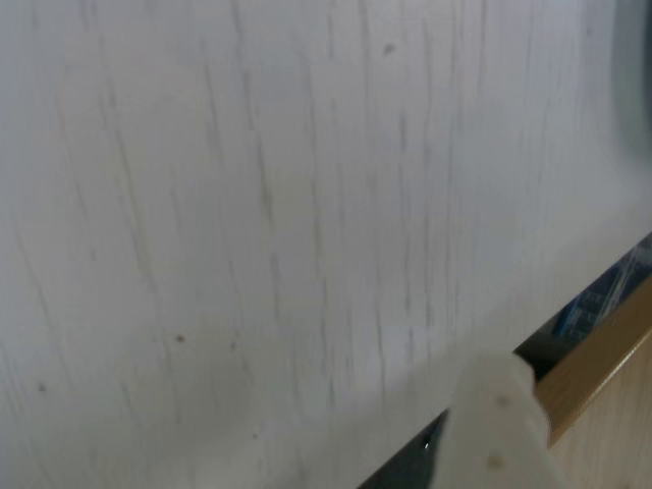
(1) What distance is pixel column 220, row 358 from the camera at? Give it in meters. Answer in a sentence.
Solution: The distance from the camera to pixel column 220, row 358 is 0.210 metres.
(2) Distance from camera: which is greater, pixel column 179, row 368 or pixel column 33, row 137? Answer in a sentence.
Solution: Between pixel column 179, row 368 and pixel column 33, row 137, the one lying at greater depth is pixel column 179, row 368.
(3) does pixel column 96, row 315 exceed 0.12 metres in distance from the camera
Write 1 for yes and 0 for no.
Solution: 1
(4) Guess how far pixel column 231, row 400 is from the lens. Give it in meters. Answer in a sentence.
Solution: The distance between the lens and pixel column 231, row 400 is 0.220 metres.
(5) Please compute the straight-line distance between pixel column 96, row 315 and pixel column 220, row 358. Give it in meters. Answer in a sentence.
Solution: Pixel column 96, row 315 and pixel column 220, row 358 are 0.046 metres apart.
